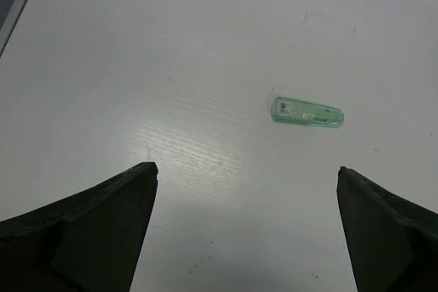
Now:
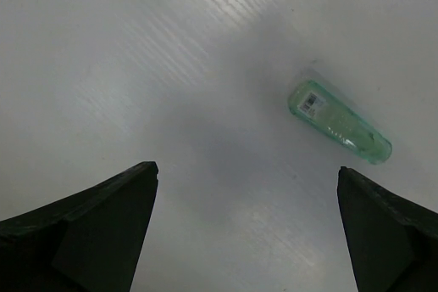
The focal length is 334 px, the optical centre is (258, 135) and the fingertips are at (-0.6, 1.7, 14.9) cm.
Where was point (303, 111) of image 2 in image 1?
[282, 114]
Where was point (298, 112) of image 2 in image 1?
[279, 116]
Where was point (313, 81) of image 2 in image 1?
[278, 97]
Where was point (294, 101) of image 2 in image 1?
[274, 111]
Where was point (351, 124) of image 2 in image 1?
[311, 109]
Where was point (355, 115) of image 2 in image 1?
[311, 103]
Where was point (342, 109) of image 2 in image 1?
[302, 103]
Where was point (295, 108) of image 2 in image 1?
[276, 114]
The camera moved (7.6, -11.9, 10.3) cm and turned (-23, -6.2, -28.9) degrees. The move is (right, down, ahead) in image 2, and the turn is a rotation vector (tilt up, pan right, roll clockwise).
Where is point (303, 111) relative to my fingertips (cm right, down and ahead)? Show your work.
Same point in image 1: (282, 114)
Lens distortion: small
With the camera's turn undone = (282, 114) rotated by (23, 6.2, 28.9) degrees = (366, -1)
Disparity in y = -1 − 111 = -112 px
Pixels from centre = -1 − 135 = -136 px
Depth = (focal length × move down − pixels from centre × move ahead) ÷ disparity = (334 × (-11.9) − (-136) × 10.3) ÷ (-112) = (-3974.6 − (-1400.8)) ÷ (-112) = -2573.8 ÷ (-112) = 23.0 cm
Right of the camera = (x − centre x) × depth ÷ focal length = (303 − 258) × 23.0 ÷ 334 = 3.1 cm
Down from the camera = (y − centre y) × depth ÷ focal length = (111 − 135) × 23.0 ÷ 334 = -1.7 cm
From the fingertips = (right, down, depth) − fingertips = (3.1, -1.7, 23.0) − (-0.6, 1.7, 14.9) = (3.7, -3.4, 8.1) cm
If I closed now, would that point be between the fingertips? no
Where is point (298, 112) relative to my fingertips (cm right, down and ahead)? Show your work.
Same point in image 1: (279, 116)
Lens distortion: small
With the camera's turn undone = (279, 116) rotated by (23, 6.2, 28.9) degrees = (362, 0)
Disparity in y = 0 − 112 = -112 px
Pixels from centre = 0 − 135 = -135 px
Depth = (focal length × move down − pixels from centre × move ahead) ÷ disparity = (334 × (-11.9) − (-135) × 10.3) ÷ (-112) = (-3974.6 − (-1390.5)) ÷ (-112) = -2584.1 ÷ (-112) = 23.1 cm
Right of the camera = (x − centre x) × depth ÷ focal length = (298 − 258) × 23.1 ÷ 334 = 2.8 cm
Down from the camera = (y − centre y) × depth ÷ focal length = (112 − 135) × 23.1 ÷ 334 = -1.6 cm
From the fingertips = (right, down, depth) − fingertips = (2.8, -1.6, 23.1) − (-0.6, 1.7, 14.9) = (3.4, -3.3, 8.2) cm
If I closed now, would that point be between the fingertips? no
